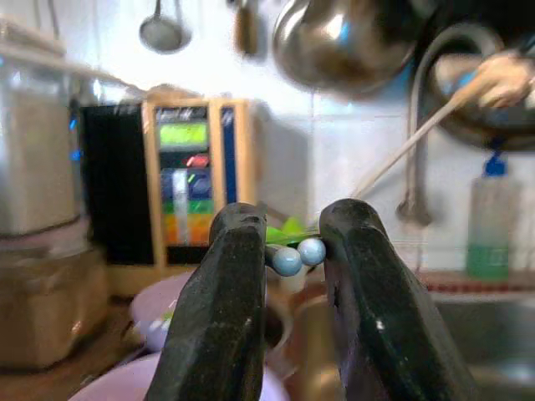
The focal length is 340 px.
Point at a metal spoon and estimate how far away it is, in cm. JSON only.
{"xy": [160, 33], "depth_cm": 58.3}
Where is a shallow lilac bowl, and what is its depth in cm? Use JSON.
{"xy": [127, 383], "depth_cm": 25.2}
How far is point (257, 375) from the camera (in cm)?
6.7
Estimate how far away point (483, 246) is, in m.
0.547
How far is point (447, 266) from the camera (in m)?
0.604
